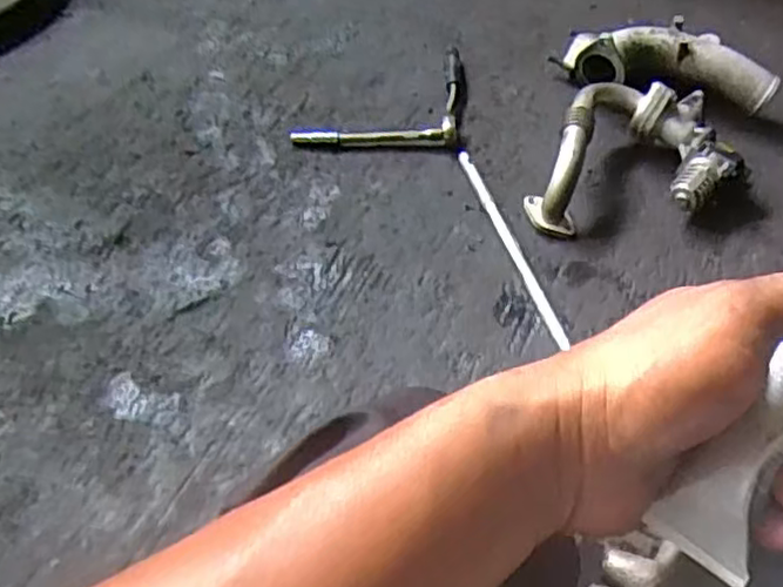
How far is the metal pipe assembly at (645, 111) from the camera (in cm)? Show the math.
Edges: (529, 221), (780, 80)
True size parallel to the image plane ≈ 38.9 cm
Apparent size = √((780 - 529)² + (221 - 80)²) = 288 px
Focal length ≈ 780 px
Depth = focal length × true size / apparent size = 780 × 38.9 / 288 = 105.4 cm
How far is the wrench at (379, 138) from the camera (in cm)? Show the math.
Edges: (293, 144), (460, 57)
True size parallel to the image plane ≈ 26.6 cm
Apparent size = √((460 - 293)² + (144 - 57)²) = 188 px
Depth = focal length × true size / apparent size = 780 × 26.6 / 188 = 110.4 cm
